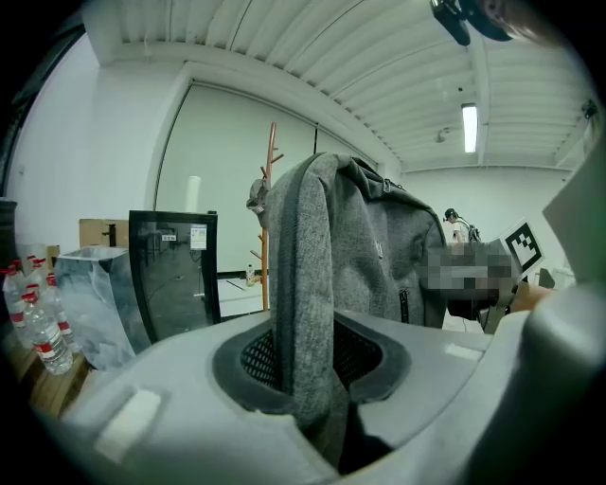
[request] camera to the surface at (364, 154) distance pls
[reply] 250.8 cm
[request] camera to the surface at (282, 158) distance pls
[reply] 159.6 cm
[request] camera to the grey padded shoulder strap located at (308, 302) distance pls
[reply] 7.5 cm
[request] camera to the cabinet located at (173, 275) distance pls
[reply] 47.5 cm
[request] camera to the coat rack located at (269, 169) distance pls
[reply] 81.0 cm
[request] camera to the surface at (318, 118) distance pls
[reply] 170.7 cm
[request] How far would I have to move to get from the surface at (282, 158) to the grey padded shoulder strap located at (308, 302) in a straight line?
[reply] 186.1 cm
[request] The surface at (291, 255) further away than the surface at (225, 178)? Write 1 for yes and 0 for no.
[reply] 0
